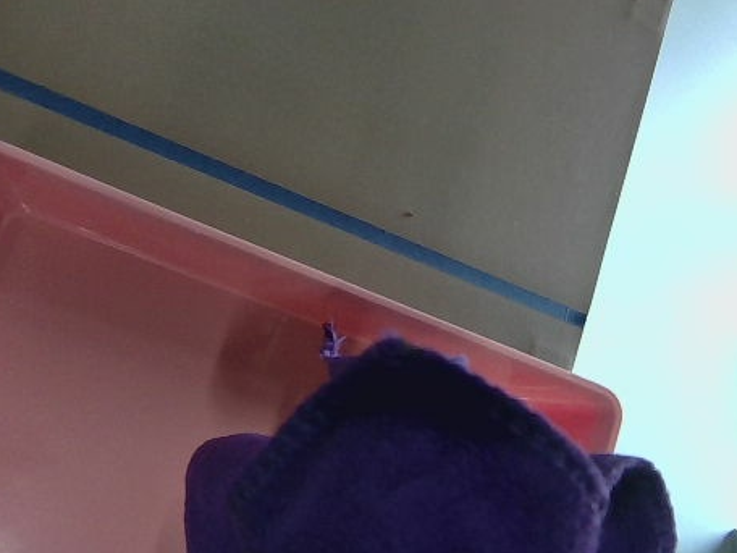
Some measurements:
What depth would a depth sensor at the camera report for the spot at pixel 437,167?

~18.5 inches.

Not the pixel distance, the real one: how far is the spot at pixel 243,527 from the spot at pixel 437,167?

~13.7 inches.

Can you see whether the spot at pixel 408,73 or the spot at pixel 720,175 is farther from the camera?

The spot at pixel 720,175.

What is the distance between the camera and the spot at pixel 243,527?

~5.8 inches.

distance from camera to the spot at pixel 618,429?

~15.5 inches.

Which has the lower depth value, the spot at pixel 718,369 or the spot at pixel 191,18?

The spot at pixel 191,18.

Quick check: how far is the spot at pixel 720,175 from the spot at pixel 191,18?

~61.3 inches.

